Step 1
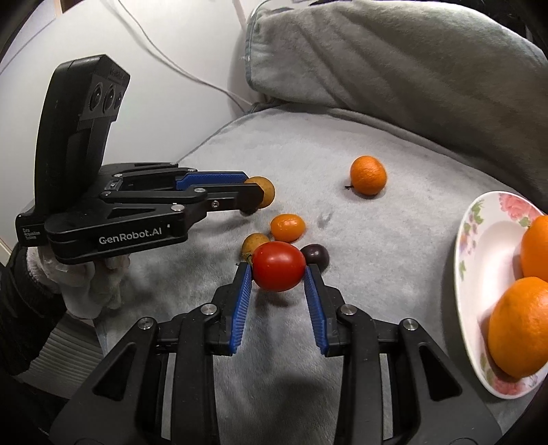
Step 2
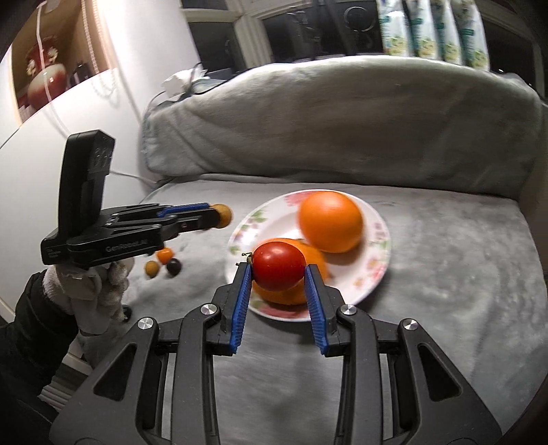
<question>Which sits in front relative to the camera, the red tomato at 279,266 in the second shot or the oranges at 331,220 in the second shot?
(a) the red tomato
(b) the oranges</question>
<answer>(a)</answer>
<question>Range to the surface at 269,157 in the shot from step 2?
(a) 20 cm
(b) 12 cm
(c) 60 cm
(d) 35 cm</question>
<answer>(d)</answer>
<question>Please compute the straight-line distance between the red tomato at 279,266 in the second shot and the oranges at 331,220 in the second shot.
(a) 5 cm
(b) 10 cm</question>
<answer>(b)</answer>
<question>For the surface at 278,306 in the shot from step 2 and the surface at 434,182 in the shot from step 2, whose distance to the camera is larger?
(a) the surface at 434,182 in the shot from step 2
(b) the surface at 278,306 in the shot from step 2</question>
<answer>(a)</answer>
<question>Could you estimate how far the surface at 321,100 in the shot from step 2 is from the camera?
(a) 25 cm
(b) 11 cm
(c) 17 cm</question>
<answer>(a)</answer>
